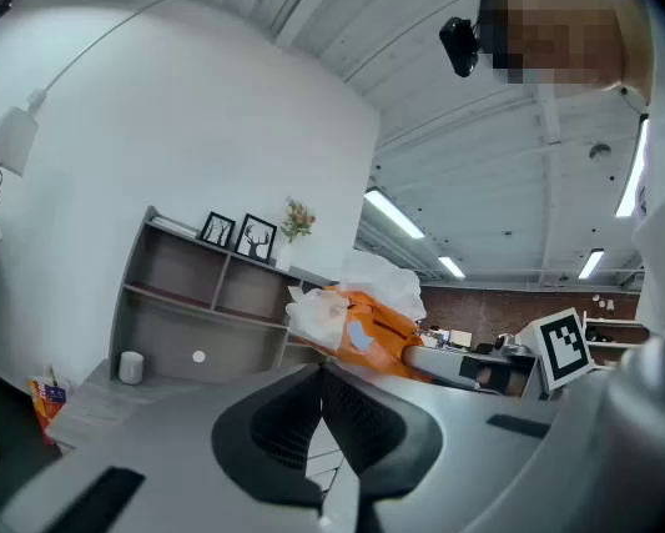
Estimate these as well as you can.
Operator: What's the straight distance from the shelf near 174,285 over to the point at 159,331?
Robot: ~0.6 ft
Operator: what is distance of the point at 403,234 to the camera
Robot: Roughly 11.3 ft from the viewpoint.
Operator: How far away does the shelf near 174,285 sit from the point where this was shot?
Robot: Its depth is about 1.9 ft.
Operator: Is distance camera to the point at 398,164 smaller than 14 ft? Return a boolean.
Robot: true
